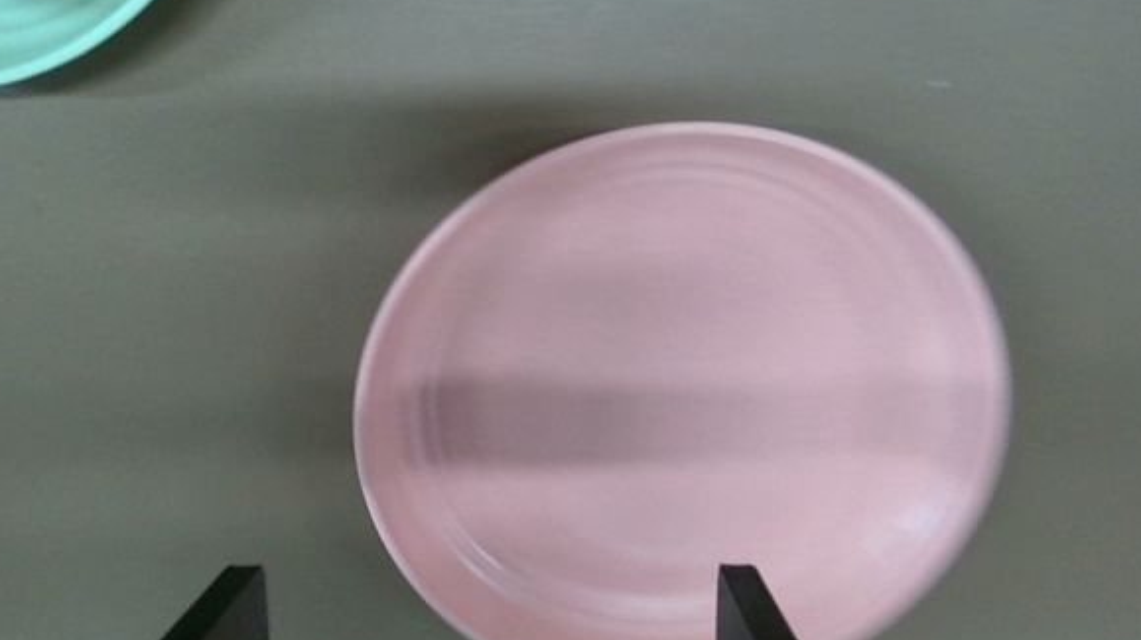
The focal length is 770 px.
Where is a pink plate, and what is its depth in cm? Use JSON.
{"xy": [684, 406], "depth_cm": 25.2}
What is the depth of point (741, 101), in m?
0.226
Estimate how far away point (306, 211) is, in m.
0.237
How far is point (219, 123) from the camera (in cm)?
22.8
